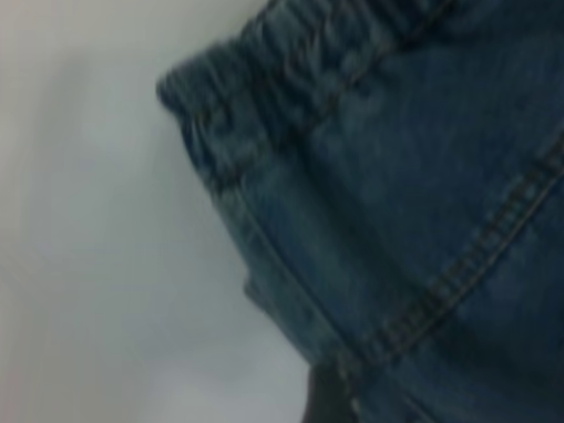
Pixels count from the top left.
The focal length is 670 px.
What is the distance between the camera and the point at <252, 336>? Use mm. Just the number. 262
Is the point at <105, 196> in excess of 400 mm from the lens? (yes/no) No
Between the point at <229, 409> and the point at <252, 336>, how far is it? Use mm. Just the number. 31
depth of the point at <229, 409>
Use mm. Just the number. 264
